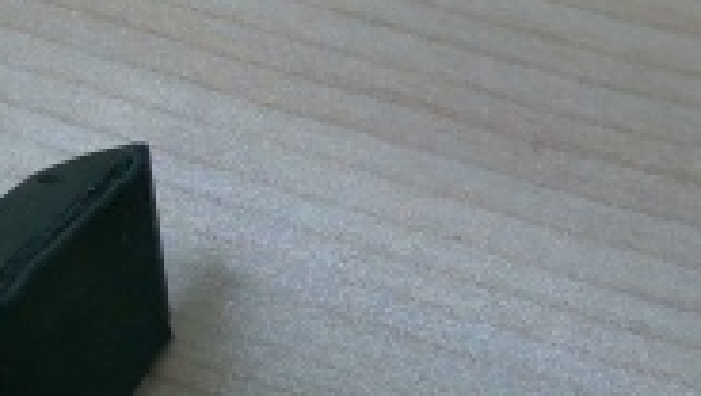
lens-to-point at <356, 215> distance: 0.105 metres
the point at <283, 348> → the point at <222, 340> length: 0.007 metres
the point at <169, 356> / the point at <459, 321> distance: 0.034 metres
